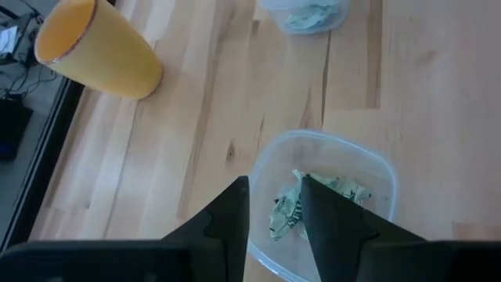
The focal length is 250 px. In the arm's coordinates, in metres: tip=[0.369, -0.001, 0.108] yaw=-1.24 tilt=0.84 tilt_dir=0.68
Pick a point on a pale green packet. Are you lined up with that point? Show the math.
Pale green packet: at (286, 216)
Spot straight below the gripper: (313, 218)
Error right in the picture ≈ -0.020 m
Error up in the picture ≈ 0.001 m
Picture right, in the arm's axes = (cos(yaw), sin(yaw)) = (cos(-1.24), sin(-1.24)) = (0.325, -0.946)
Picture up, in the arm's axes = (-sin(yaw), cos(yaw)) = (0.946, 0.325)
Move = error right × picture right + error up × picture up = -0.020 × (0.325, -0.946) + 0.001 × (0.946, 0.325) = (-0.006, 0.019) m
New position = tip + move = (0.369, -0.001) + (-0.006, 0.019) = (0.363, 0.018) m
Distance to move = √((-0.006)² + 0.019²) = 0.01992 m
Lined up (within 0.02 m)? 0.01992 < 0.02, so yes
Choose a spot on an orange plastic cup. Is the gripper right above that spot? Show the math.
Orange plastic cup: at (91, 47)
Spot straight below the gripper: (313, 218)
Error right in the picture ≈ -0.168 m
Error up in the picture ≈ 0.147 m
Picture right, in the arm's axes = (cos(yaw), sin(yaw)) = (cos(-1.24), sin(-1.24)) = (0.325, -0.946)
Picture up, in the arm's axes = (-sin(yaw), cos(yaw)) = (0.946, 0.325)
Move = error right × picture right + error up × picture up = -0.168 × (0.325, -0.946) + 0.147 × (0.946, 0.325) = (0.084, 0.207) m
New position = tip + move = (0.369, -0.001) + (0.084, 0.207) = (0.453, 0.206) m
Distance to move = √(0.084² + 0.207²) = 0.223 m
Lined up (within 0.02 m)? 0.223 ≥ 0.02, so no
